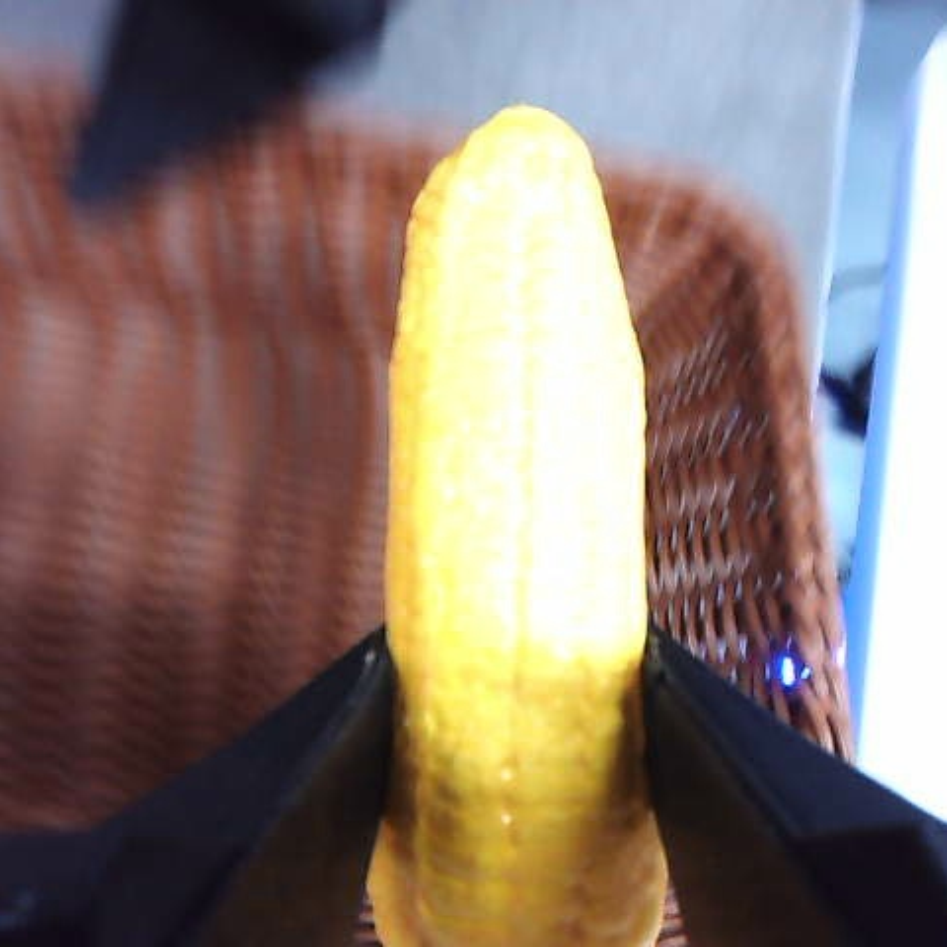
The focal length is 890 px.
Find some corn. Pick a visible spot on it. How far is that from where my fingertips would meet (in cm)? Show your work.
Where the fingertips would meet: pixel (515, 656), depth: about 13.3 cm
Corn: pixel (517, 494), depth: about 10.8 cm
Forward = object depth - fingertip depth = 10.8 - 13.3 = -2.5 cm
Right of the fingertips: about 0.0 cm
Down from the fingertips: about -2.5 cm
Distance = sqrt(forward^2 + right^2 + down^2) = sqrt((-2.5)^2 + 0.0^2 + (-2.5)^2) = 3.5 cm
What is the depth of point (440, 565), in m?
0.110
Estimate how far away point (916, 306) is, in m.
0.370
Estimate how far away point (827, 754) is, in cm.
9.1
